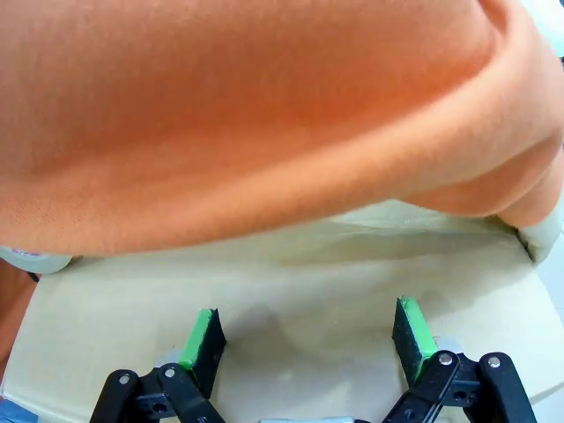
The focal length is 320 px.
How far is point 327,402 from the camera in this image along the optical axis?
0.198 metres

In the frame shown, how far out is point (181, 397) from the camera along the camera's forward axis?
101 mm

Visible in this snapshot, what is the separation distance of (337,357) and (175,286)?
16.2 centimetres

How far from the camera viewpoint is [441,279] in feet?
0.791

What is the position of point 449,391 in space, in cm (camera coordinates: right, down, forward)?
(6.6, 6.9, 10.0)

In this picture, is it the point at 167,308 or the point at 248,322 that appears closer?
the point at 248,322

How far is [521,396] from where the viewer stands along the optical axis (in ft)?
0.256

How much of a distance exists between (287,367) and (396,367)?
3.20 inches

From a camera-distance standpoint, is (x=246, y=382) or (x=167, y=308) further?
(x=167, y=308)

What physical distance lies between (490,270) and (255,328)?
0.745 feet

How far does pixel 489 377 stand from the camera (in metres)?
0.092

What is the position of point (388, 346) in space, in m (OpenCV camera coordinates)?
(0.080, 0.099, 0.219)

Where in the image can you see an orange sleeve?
[264, 115]

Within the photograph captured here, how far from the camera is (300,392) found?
0.676 feet

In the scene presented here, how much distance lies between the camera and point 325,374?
21.4 centimetres

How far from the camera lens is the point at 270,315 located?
0.713ft

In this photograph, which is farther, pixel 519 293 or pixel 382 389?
pixel 519 293

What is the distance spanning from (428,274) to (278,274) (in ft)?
0.451
